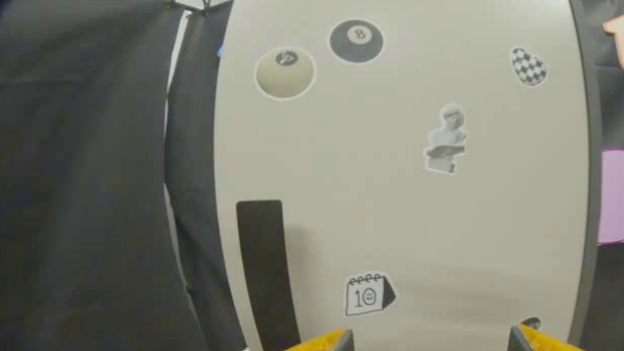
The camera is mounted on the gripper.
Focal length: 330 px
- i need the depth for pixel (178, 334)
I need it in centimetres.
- Estimated at 97.8 centimetres.
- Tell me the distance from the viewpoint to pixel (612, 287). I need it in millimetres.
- 618 millimetres from the camera.
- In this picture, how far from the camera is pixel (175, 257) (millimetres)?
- Maybe 1049 millimetres.
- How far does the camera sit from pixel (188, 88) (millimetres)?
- Approximately 1092 millimetres.
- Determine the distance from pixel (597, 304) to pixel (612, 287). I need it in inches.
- 3.1 inches
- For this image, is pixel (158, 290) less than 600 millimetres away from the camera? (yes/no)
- no
